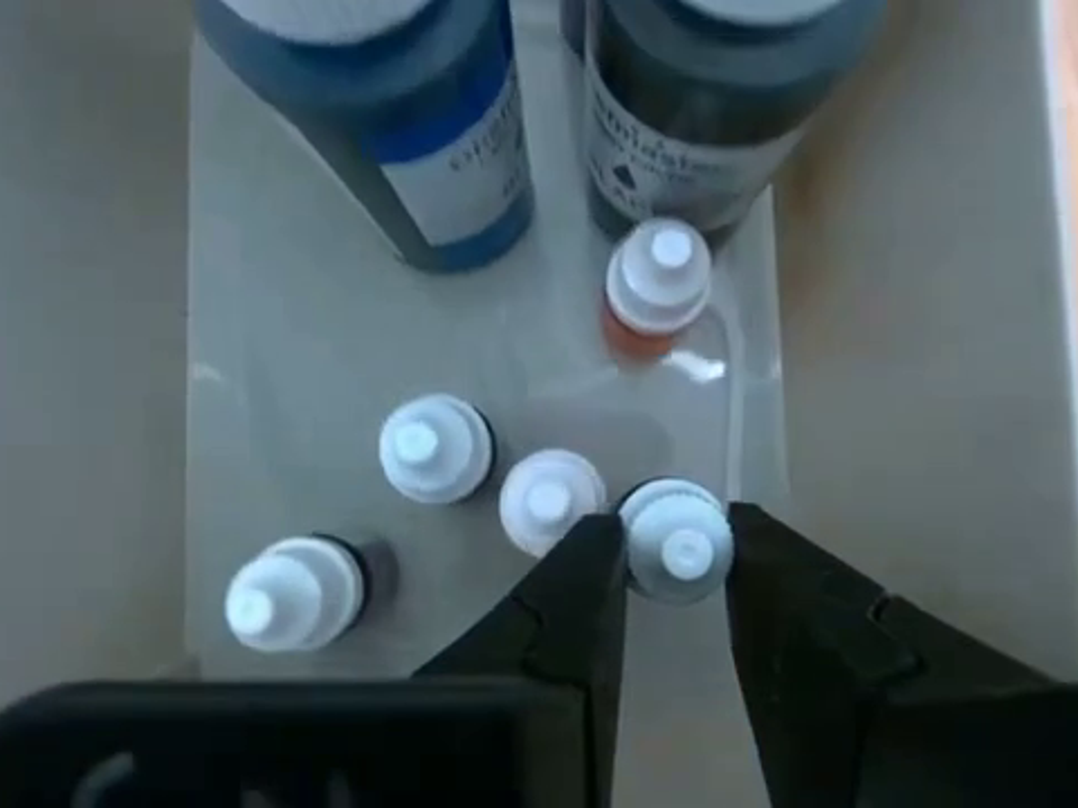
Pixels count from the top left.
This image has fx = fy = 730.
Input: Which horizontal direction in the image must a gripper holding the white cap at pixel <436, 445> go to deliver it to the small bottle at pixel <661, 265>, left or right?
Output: right
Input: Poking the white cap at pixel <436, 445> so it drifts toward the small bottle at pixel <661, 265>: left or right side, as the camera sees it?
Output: left
